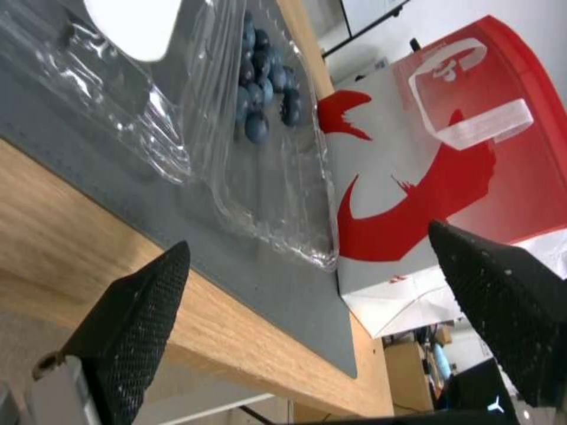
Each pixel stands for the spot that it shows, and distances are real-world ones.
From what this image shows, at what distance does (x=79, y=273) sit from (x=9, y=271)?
0.064 ft

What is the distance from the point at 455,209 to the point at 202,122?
0.32 metres

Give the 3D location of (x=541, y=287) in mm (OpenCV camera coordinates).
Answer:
(67, 14, 74)

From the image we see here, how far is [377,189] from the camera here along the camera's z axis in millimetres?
408

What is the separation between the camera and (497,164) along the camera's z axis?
338mm

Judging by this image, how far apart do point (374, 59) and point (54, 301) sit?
3226 mm

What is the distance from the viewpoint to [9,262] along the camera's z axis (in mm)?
85

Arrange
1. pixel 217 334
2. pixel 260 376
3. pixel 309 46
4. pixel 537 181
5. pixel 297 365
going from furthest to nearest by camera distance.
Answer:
pixel 309 46 > pixel 537 181 > pixel 297 365 > pixel 260 376 > pixel 217 334

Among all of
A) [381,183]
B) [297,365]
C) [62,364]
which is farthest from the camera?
[381,183]

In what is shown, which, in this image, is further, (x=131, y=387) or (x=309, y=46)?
(x=309, y=46)

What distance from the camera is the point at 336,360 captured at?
0.32 m

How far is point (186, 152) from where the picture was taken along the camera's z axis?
0.16 m

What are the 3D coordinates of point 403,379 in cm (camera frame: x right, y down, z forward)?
(59.5, 61.0, 141.5)

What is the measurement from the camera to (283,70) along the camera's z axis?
0.27 m

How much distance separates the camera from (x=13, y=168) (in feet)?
0.30

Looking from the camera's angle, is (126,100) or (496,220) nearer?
(126,100)

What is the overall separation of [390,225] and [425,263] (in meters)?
0.06

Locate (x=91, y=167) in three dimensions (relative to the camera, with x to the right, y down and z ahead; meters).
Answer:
(-0.076, -0.014, 0.113)

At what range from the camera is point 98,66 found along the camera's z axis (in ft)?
0.41

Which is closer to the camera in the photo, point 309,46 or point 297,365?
point 297,365

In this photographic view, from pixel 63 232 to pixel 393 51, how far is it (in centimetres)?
322.4

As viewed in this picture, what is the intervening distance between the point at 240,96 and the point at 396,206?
0.843ft

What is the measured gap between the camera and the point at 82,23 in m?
0.12
